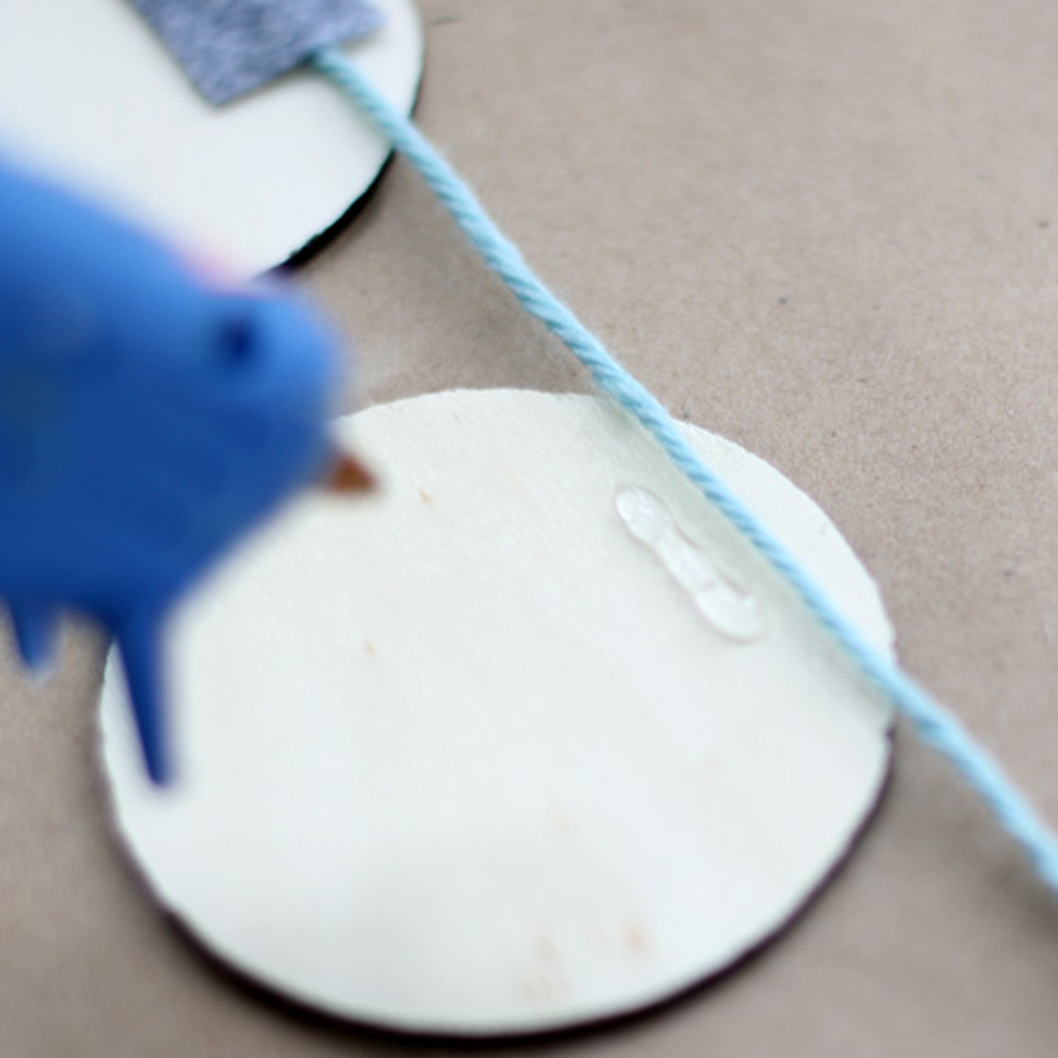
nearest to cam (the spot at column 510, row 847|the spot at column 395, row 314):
the spot at column 510, row 847
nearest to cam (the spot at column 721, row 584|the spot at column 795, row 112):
the spot at column 721, row 584
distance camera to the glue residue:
19 centimetres
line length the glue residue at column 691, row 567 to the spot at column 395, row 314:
5 centimetres
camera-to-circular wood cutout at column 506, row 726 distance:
18 centimetres
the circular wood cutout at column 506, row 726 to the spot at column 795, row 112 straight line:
10 centimetres
